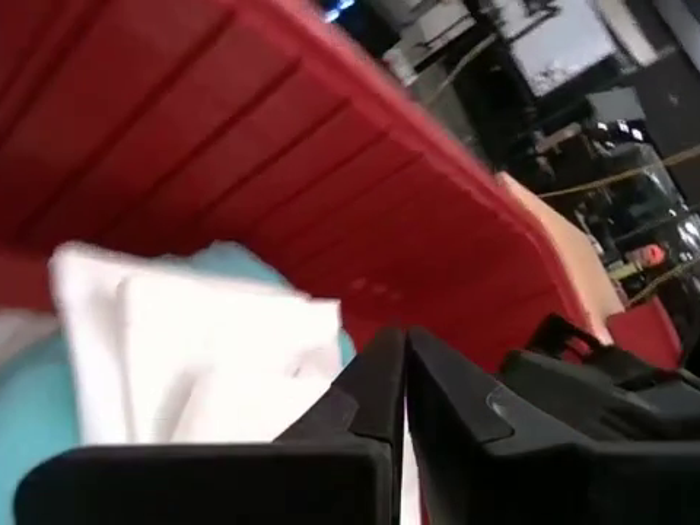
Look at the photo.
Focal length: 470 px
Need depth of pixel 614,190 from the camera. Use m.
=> Approximately 4.05 m
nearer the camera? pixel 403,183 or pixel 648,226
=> Pixel 403,183
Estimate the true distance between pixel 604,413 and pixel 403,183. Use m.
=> Approximately 0.17 m
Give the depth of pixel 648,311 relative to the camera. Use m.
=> Approximately 2.04 m
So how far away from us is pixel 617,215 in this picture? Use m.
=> Approximately 4.03 m
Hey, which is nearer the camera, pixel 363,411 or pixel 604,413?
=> Pixel 363,411
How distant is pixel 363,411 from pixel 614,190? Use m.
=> Approximately 4.64 m
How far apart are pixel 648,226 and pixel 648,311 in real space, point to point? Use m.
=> Approximately 2.30 m
